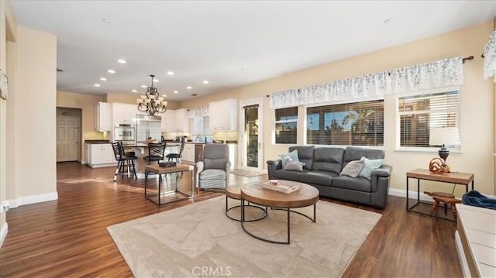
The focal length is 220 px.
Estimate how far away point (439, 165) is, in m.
3.229
